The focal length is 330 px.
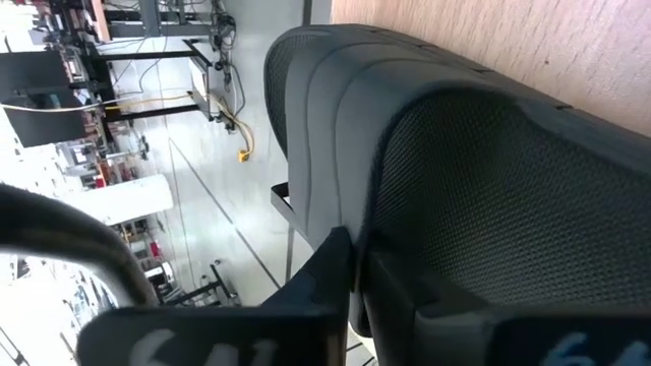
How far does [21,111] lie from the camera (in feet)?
7.15

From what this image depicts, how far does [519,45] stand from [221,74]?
2.91m

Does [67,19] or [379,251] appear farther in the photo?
[67,19]

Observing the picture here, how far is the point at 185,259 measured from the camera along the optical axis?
212.15 inches

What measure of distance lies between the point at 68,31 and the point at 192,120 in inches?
54.20

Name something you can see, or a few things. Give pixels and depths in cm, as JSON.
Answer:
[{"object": "black slide", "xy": [478, 183], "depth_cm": 10.1}]

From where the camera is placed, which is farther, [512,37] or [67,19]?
[67,19]

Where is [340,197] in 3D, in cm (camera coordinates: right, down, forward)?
(0.4, 0.4, 10.7)

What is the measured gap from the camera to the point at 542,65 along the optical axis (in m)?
0.09

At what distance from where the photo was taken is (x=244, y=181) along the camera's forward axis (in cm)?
290.3

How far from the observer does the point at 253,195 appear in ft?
9.25

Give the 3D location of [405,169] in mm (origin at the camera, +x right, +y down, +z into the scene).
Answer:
(24, -5, 103)

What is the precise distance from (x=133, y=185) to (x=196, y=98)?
105.84 inches

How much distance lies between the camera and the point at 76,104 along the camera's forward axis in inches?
91.23

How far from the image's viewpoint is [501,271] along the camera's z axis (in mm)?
102

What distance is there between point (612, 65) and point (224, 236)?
394.6 centimetres

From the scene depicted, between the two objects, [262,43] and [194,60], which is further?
[194,60]

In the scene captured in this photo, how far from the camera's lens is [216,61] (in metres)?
2.67
